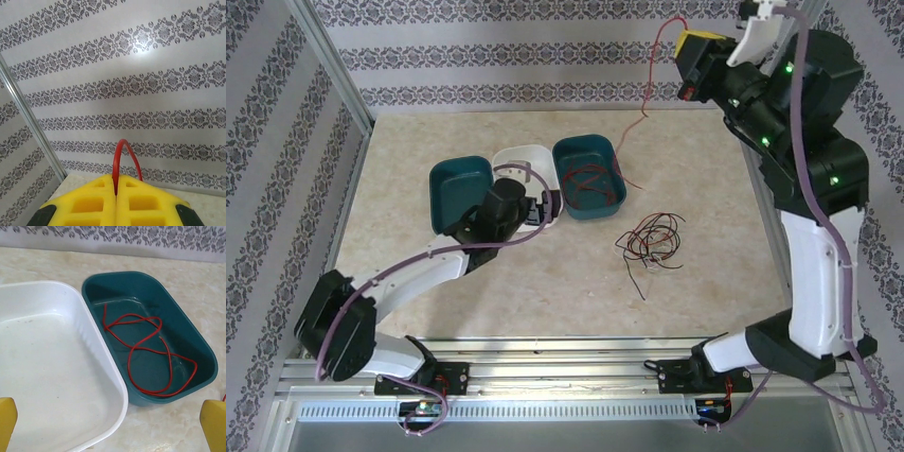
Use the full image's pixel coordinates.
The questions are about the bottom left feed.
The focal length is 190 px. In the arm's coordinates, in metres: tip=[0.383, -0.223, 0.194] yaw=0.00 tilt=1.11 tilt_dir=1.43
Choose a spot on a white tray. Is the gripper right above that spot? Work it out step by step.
White tray: at (30, 367)
Going straight down, the gripper lands at: (77, 441)
Gap right in the image ≈ -0.072 m
Gap up in the image ≈ 0.102 m
Image right, in the arm's axes = (cos(yaw), sin(yaw)) = (cos(0.00), sin(0.00)) = (1.000, 0.000)
Image up, in the arm's axes = (-sin(yaw), cos(yaw)) = (0.000, 1.000)
Move = gap right × image right + gap up × image up = -0.072 × (1.000, 0.000) + 0.102 × (0.000, 1.000) = (-0.072, 0.102) m
Target = tip + move = (0.383, -0.223) + (-0.072, 0.102) = (0.311, -0.121) m
Distance to move = √((-0.072)² + 0.102²) = 0.125 m
Lined up (within 0.02 m)? 0.125 ≥ 0.02, so no
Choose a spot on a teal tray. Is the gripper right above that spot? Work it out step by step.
Teal tray: at (195, 344)
Going straight down, the gripper lands at: (77, 441)
Gap right in the image ≈ 0.185 m
Gap up in the image ≈ 0.153 m
Image right, in the arm's axes = (cos(yaw), sin(yaw)) = (cos(0.00), sin(0.00)) = (1.000, 0.000)
Image up, in the arm's axes = (-sin(yaw), cos(yaw)) = (0.000, 1.000)
Move = gap right × image right + gap up × image up = 0.185 × (1.000, 0.000) + 0.153 × (0.000, 1.000) = (0.185, 0.153) m
Target = tip + move = (0.383, -0.223) + (0.185, 0.153) = (0.568, -0.070) m
Distance to move = √(0.185² + 0.153²) = 0.240 m
Lined up (within 0.02 m)? 0.240 ≥ 0.02, so no
